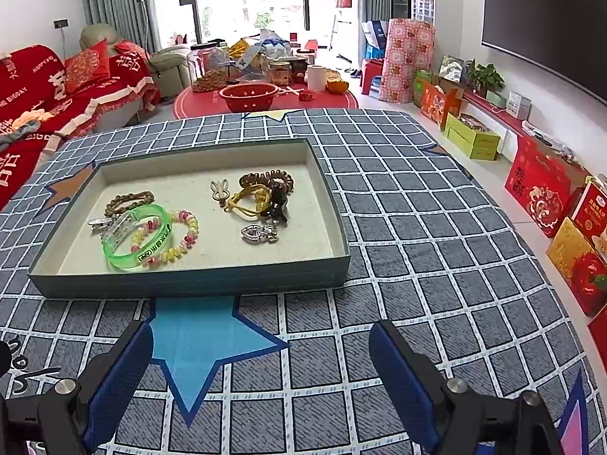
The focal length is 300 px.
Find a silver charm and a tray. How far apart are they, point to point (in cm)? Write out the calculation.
Silver charm: pixel (257, 234), depth ≈ 28.1 cm
Tray: pixel (61, 276), depth ≈ 22.0 cm
Difference across the image ≈ 17.3 cm
Depth difference = 28.1 − 22.0 = 6.1 cm
Distance = √(difference across the image² + depth difference²) = √(17.3² + 6.1²) = 18.3 cm
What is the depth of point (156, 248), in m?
0.26
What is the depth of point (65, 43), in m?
2.01
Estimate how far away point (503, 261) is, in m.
0.23
